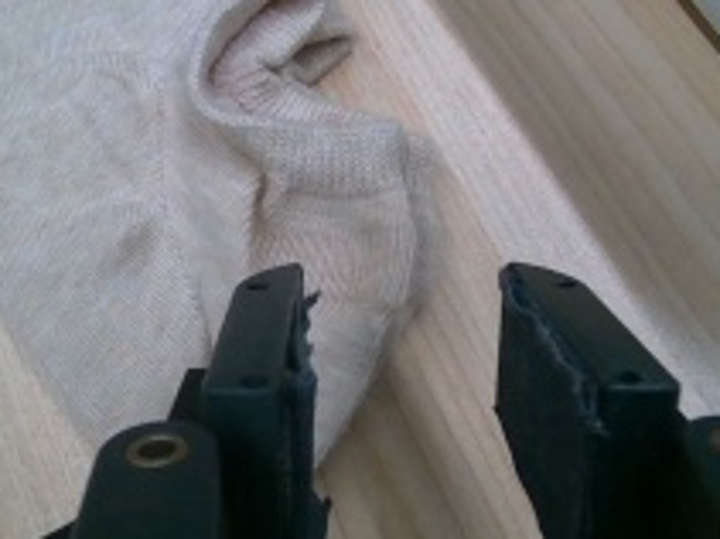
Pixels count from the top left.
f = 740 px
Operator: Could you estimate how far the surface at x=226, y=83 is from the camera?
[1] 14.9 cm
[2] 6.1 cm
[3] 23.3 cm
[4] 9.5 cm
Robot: [1] 14.9 cm
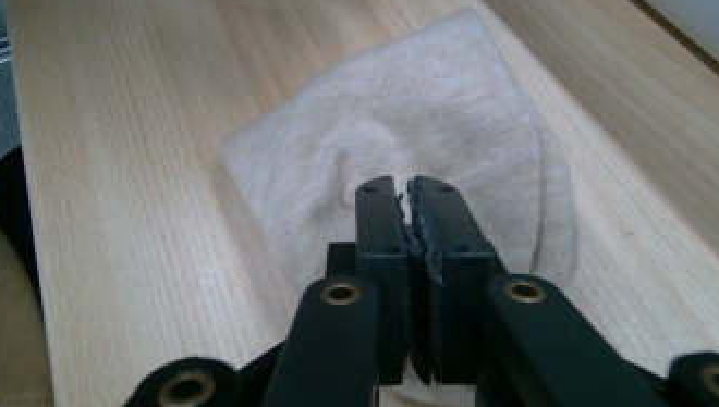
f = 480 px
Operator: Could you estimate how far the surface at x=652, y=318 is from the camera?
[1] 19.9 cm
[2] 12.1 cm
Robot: [2] 12.1 cm
